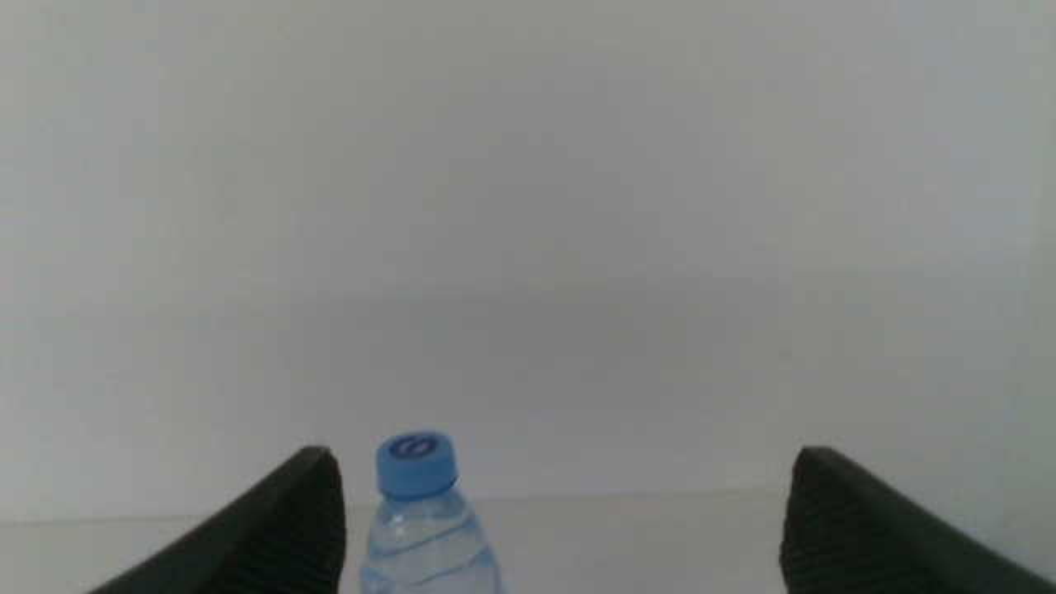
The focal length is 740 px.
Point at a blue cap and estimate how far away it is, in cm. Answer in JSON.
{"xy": [416, 454], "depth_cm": 29.4}
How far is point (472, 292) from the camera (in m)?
0.521
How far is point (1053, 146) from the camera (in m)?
0.502
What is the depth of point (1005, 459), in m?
0.562
